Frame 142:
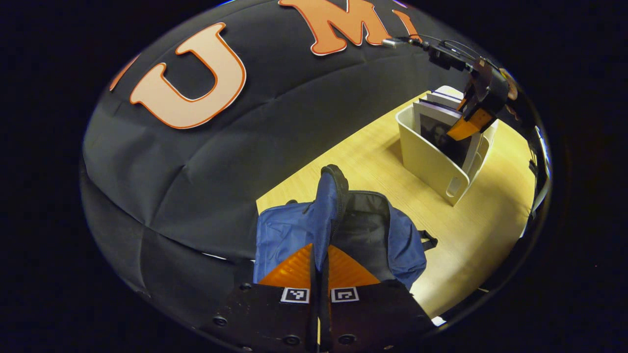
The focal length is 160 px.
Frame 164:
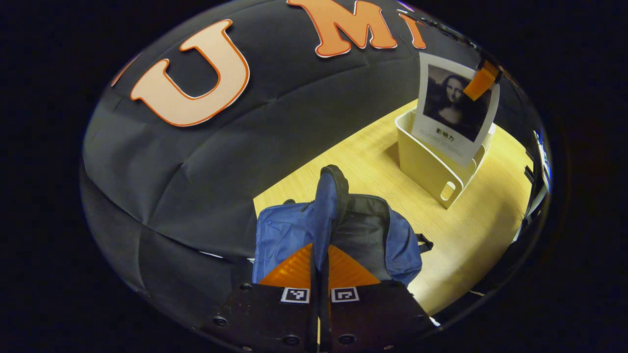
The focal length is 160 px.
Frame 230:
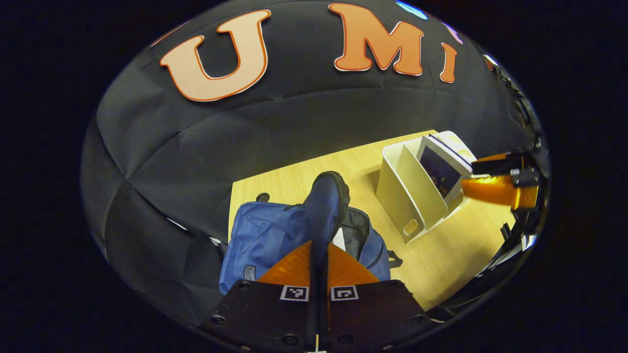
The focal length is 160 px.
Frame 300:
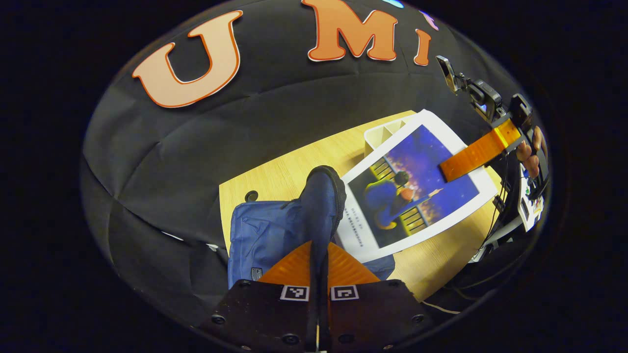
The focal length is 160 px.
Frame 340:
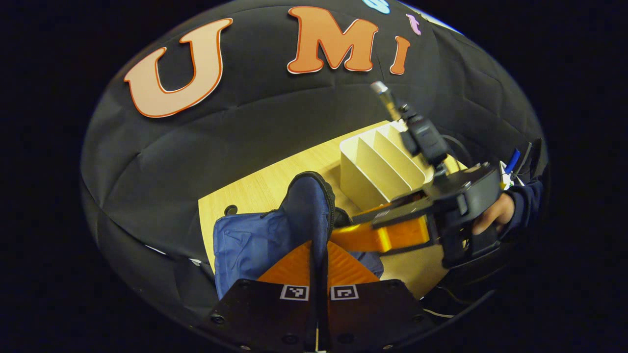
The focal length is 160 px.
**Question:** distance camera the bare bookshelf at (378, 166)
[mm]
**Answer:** 417

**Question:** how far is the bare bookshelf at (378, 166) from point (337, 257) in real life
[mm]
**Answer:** 369

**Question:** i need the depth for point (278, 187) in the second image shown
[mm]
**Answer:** 671

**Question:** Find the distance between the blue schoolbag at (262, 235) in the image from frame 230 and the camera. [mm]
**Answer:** 359

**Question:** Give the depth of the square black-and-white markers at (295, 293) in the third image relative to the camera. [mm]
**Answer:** 62

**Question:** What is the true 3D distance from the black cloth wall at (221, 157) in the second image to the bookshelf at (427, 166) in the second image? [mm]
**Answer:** 605

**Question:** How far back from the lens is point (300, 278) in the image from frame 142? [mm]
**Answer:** 81

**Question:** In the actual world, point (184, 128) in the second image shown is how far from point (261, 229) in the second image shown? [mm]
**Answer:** 404

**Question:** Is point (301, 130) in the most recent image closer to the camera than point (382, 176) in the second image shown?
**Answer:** Nope

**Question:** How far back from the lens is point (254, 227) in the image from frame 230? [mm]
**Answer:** 373

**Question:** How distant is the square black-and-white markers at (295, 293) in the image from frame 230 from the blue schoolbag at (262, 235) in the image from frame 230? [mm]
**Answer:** 331

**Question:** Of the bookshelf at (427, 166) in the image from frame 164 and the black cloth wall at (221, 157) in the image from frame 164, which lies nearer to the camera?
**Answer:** bookshelf

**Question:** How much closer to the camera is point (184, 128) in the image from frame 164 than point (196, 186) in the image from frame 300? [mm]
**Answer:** 227

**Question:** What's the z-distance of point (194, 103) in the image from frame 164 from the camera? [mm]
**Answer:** 273

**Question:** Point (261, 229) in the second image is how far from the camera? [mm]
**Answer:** 407

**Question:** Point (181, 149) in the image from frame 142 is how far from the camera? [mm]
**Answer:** 355

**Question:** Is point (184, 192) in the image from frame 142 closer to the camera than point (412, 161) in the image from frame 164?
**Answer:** Nope

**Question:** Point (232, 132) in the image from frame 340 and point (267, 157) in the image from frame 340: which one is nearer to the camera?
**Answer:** point (232, 132) in the image from frame 340

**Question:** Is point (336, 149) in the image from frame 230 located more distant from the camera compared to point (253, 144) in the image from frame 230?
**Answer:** Yep

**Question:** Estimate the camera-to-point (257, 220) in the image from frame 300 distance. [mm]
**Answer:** 373

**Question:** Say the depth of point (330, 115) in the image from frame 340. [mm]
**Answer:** 598

